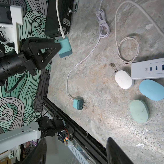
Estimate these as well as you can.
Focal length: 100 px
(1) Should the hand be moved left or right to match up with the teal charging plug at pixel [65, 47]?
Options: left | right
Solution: left
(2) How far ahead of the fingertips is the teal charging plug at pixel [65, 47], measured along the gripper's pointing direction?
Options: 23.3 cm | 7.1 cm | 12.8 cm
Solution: 23.3 cm
